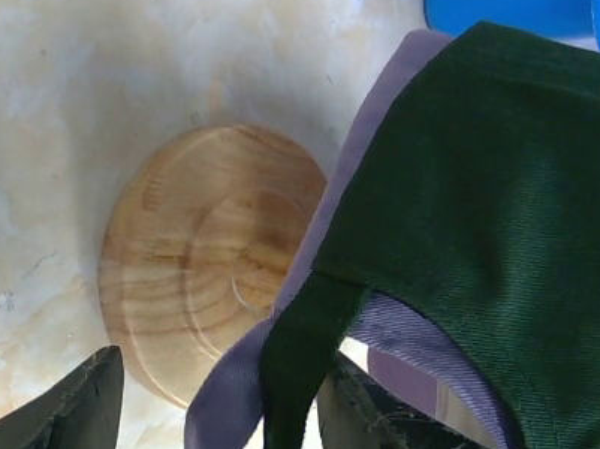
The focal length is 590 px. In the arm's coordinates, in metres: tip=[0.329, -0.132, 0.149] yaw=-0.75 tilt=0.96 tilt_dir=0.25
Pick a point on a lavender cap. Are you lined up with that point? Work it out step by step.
Lavender cap: at (232, 386)
Going straight down, the gripper lands at: (220, 364)
Error right in the image ≈ -0.002 m
Error up in the image ≈ -0.003 m
Image right, in the arm's axes = (cos(yaw), sin(yaw)) = (cos(-0.75), sin(-0.75)) = (0.732, -0.682)
Image up, in the arm's axes = (-sin(yaw), cos(yaw)) = (0.682, 0.732)
Move = error right * image right + error up * image up = -0.002 * (0.732, -0.682) + (-0.003) * (0.682, 0.732) = (-0.004, -0.001) m
Goal = tip + move = (0.329, -0.132) + (-0.004, -0.001) = (0.325, -0.133) m
Distance to move = sqrt((-0.004)^2 + (-0.001)^2) = 0.004 m
Lined up (within 0.02 m)? 0.004 < 0.02, so yes
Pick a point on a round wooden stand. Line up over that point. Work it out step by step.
Round wooden stand: at (202, 282)
Going straight down, the gripper lands at: (220, 364)
Error right in the image ≈ 0.071 m (as if seen from straight overhead; perspective puts the point's pixel left of the landing spot)
Error up in the image ≈ 0.009 m
Image right, in the arm's axes = (cos(yaw), sin(yaw)) = (cos(-0.75), sin(-0.75)) = (0.732, -0.682)
Image up, in the arm's axes = (-sin(yaw), cos(yaw)) = (0.682, 0.732)
Move = error right * image right + error up * image up = 0.071 * (0.732, -0.682) + 0.009 * (0.682, 0.732) = (0.058, -0.042) m
Goal = tip + move = (0.329, -0.132) + (0.058, -0.042) = (0.387, -0.174) m
Distance to move = sqrt(0.058^2 + (-0.042)^2) = 0.072 m
Lined up before the move (within 0.02 m)? 0.072 >= 0.02, so no
